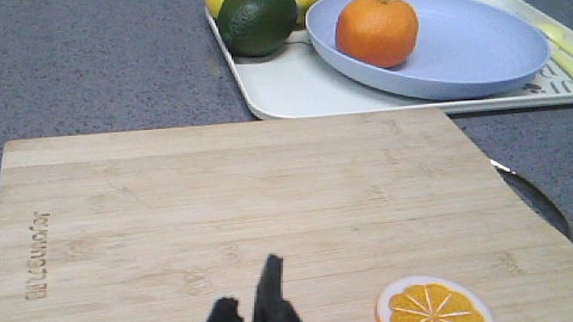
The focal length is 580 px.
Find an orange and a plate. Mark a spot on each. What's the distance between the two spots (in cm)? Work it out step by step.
Orange: pixel (379, 25), depth ~ 50.4 cm
Plate: pixel (476, 50), depth ~ 60.5 cm
Difference in the image plane ~ 12.1 cm
Depth difference = 60.5 - 50.4 = 10.1 cm
Total distance = sqrt(difference in the image plane**2 + depth difference**2) = sqrt(12.1**2 + 10.1**2) = 15.8 cm
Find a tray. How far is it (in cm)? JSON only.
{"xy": [275, 82], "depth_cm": 52.6}
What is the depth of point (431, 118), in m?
0.462
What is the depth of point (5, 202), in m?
0.351
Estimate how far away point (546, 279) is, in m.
0.325
